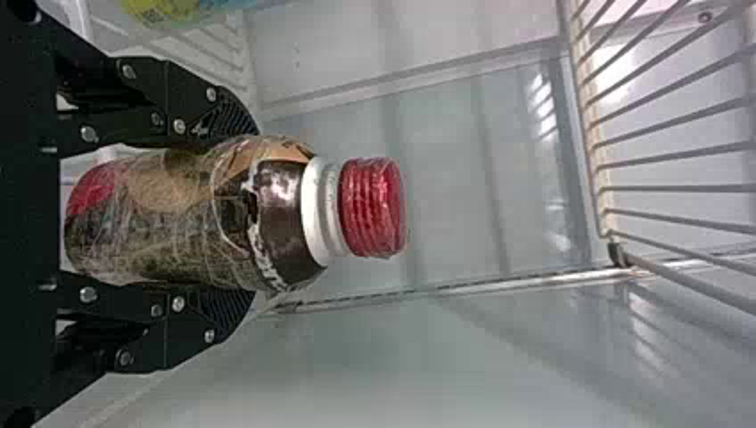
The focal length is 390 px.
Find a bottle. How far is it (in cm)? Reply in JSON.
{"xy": [239, 216], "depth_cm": 13.3}
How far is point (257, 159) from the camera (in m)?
0.138
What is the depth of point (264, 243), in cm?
13.4
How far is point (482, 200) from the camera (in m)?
0.343
